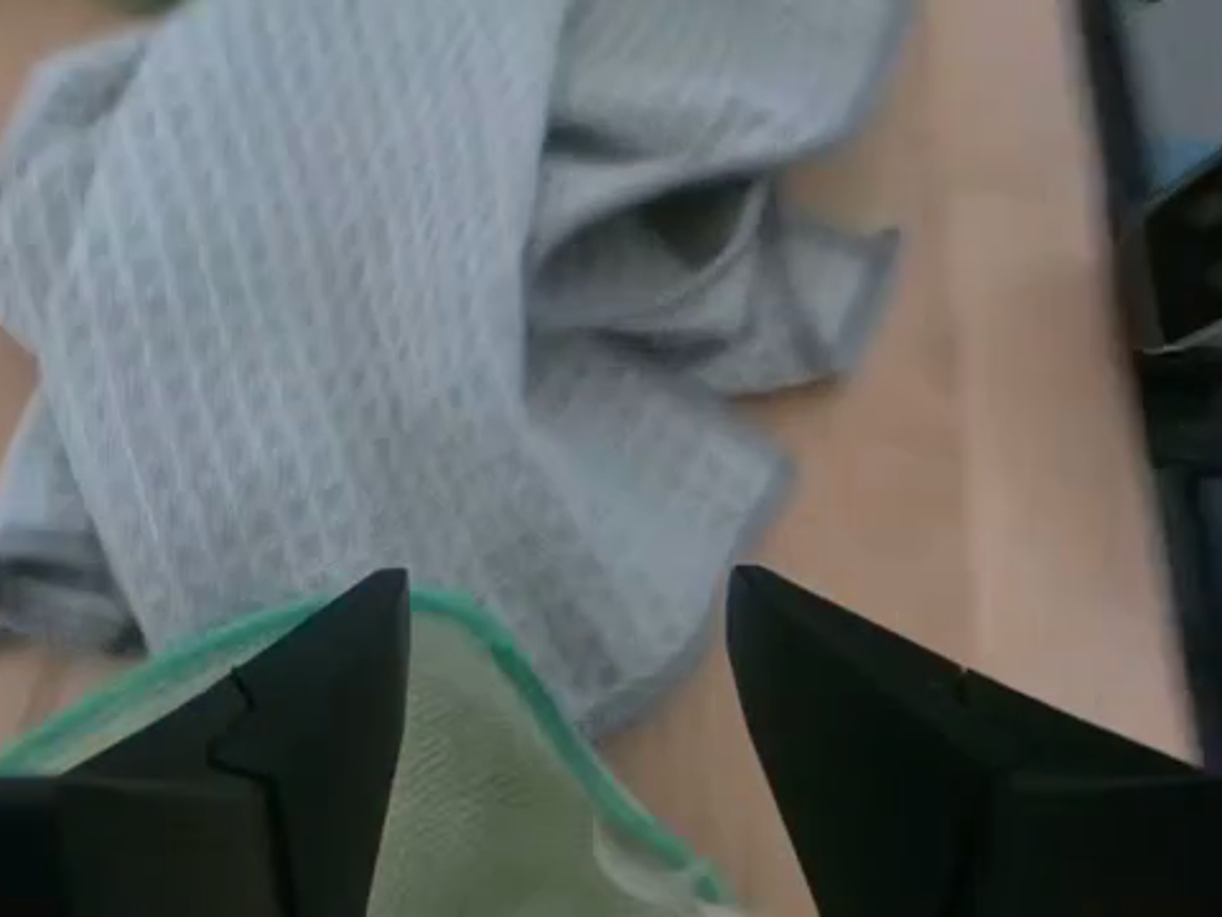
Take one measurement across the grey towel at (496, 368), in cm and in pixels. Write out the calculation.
Physical size ≈ 16.8 cm
Opposite edges: (39, 368), (849, 368)
Size in the image = 849 − 39 = 810 px
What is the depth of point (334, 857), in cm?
7.4
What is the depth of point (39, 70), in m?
0.184
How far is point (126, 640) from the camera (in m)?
0.146
